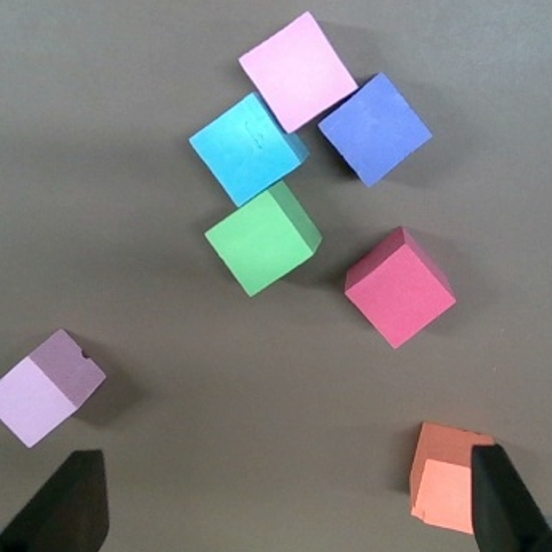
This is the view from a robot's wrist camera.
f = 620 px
After flipping this image so left swaps with right, is the lilac-pink block at column 55, row 379 on the left or right? -> right
Nudge the lilac-pink block at column 55, row 379 a little rightward in the picture: are the pink block at column 297, row 69 and the lilac-pink block at column 55, row 379 then further apart or closer together? -> closer together
